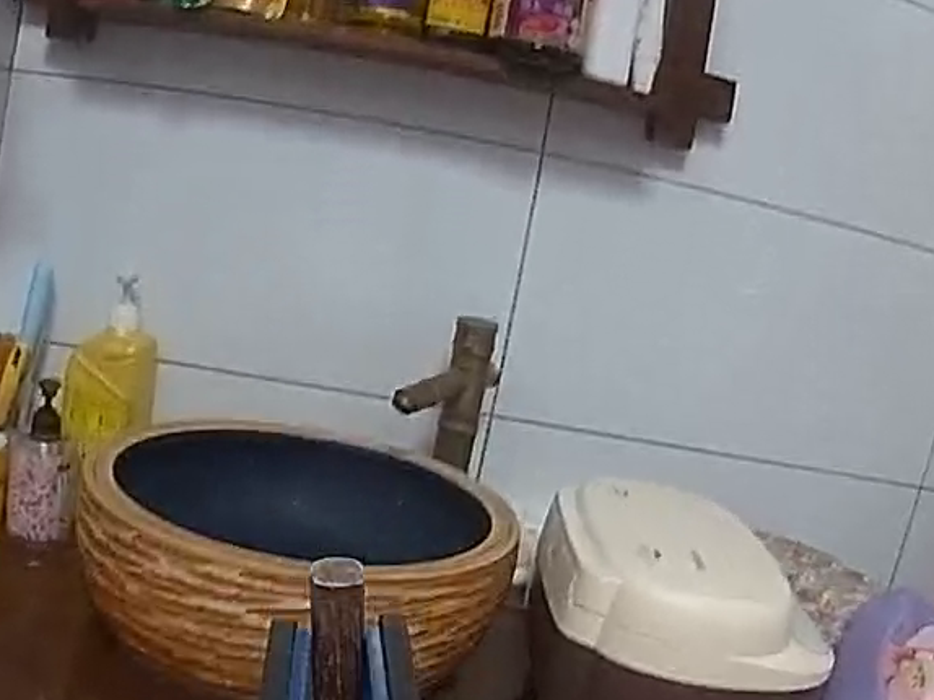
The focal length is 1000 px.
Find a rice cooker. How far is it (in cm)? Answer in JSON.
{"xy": [676, 655], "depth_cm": 65.1}
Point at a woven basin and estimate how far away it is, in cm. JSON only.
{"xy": [215, 575], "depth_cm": 70.3}
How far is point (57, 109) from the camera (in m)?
1.05
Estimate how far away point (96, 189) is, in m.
1.07
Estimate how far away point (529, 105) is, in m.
1.05
